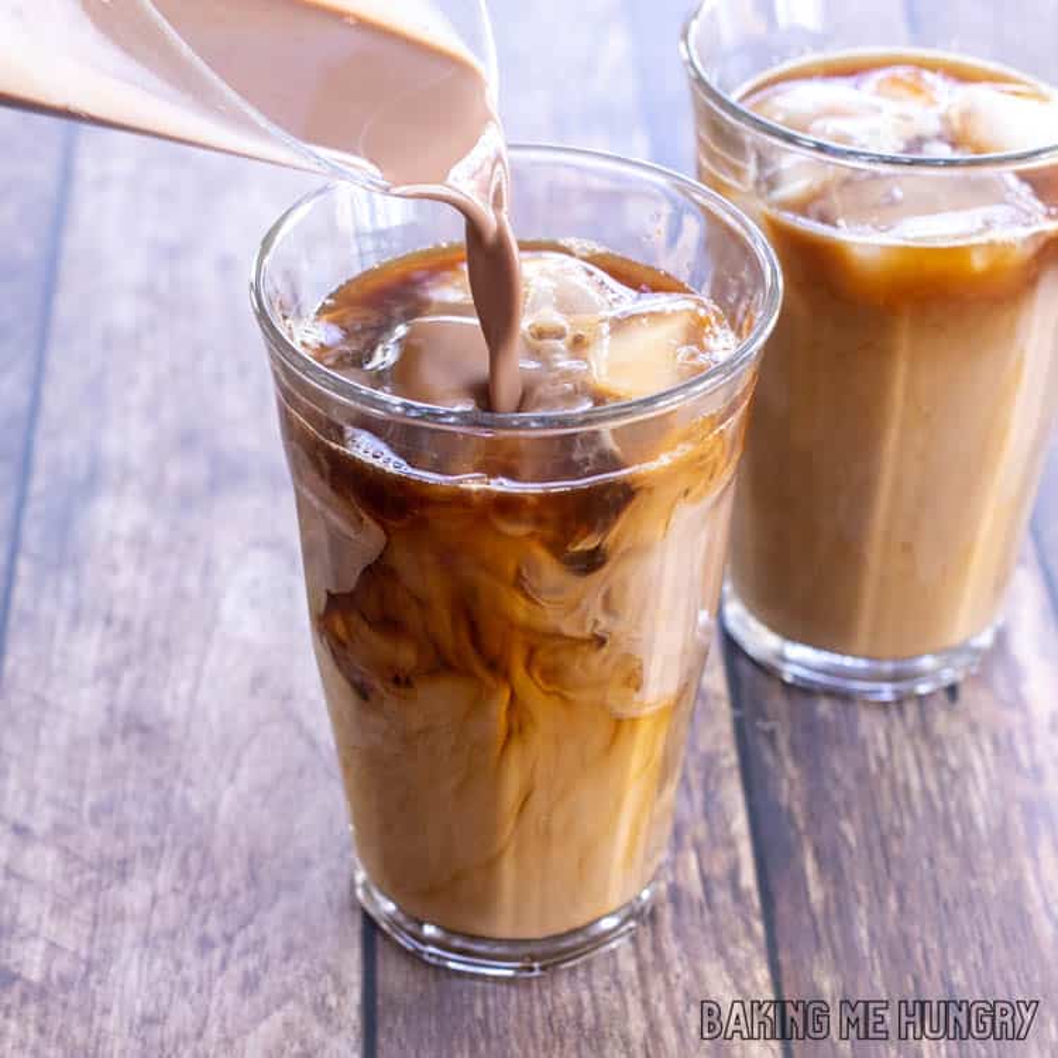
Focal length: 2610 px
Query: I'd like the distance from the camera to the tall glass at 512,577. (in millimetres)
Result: It's 448 millimetres away.
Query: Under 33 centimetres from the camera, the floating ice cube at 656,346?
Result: no
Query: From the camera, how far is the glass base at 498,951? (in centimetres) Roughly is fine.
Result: Roughly 51 centimetres.
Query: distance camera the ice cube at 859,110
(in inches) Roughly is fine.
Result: The depth is 21 inches.
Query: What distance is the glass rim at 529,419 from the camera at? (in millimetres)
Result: 428 millimetres, roughly.
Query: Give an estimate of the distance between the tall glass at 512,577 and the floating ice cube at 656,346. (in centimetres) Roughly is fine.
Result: I get 5 centimetres.
